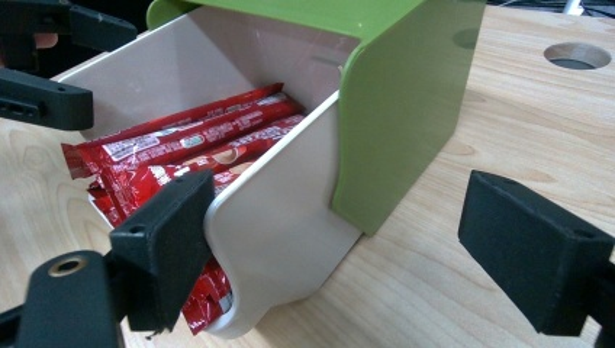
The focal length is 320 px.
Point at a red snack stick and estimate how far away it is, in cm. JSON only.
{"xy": [158, 148], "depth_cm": 16.3}
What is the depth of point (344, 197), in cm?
13.5
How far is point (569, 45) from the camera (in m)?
0.31
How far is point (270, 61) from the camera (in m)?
0.21
